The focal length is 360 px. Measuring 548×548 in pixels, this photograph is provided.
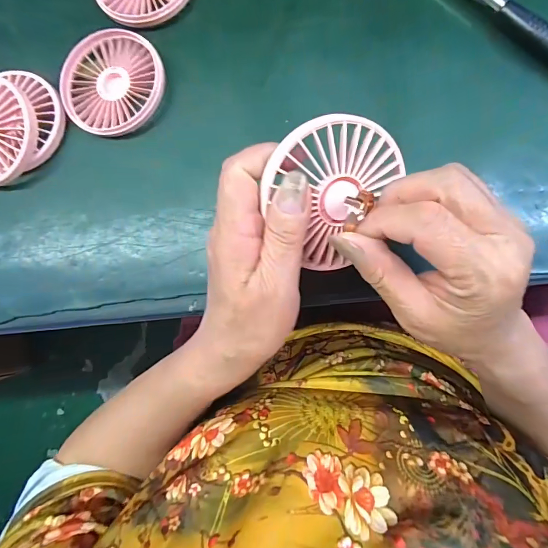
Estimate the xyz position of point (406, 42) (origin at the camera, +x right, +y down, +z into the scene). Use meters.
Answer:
(0.110, -0.192, 0.279)

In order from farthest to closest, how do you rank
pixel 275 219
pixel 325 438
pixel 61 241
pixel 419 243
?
pixel 61 241 → pixel 325 438 → pixel 275 219 → pixel 419 243

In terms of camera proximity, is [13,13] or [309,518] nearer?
[309,518]

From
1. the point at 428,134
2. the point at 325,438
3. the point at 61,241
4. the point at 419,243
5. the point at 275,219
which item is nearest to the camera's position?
the point at 419,243

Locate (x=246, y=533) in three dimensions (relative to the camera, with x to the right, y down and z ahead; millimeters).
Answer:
(-11, 114, 172)

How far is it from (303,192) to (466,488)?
6.80 inches

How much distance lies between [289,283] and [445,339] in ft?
0.276

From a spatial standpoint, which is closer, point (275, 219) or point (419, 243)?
point (419, 243)

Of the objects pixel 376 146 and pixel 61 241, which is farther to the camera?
pixel 61 241

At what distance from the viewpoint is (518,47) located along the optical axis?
0.253 meters

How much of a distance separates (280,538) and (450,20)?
0.363m

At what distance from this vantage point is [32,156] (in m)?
0.301

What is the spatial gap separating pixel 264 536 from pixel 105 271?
0.718 ft

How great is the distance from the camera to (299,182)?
17.6 centimetres

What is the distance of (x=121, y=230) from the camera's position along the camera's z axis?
11.87 inches

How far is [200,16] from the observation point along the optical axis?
304mm

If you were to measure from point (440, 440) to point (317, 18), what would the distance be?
326mm

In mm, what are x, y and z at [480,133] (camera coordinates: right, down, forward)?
(164, -111, 269)

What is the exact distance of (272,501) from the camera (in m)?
0.184

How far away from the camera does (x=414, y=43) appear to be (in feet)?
0.910

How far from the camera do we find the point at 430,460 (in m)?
0.206

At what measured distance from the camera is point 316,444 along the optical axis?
0.210 m

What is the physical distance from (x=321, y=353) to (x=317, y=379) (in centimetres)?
3.5
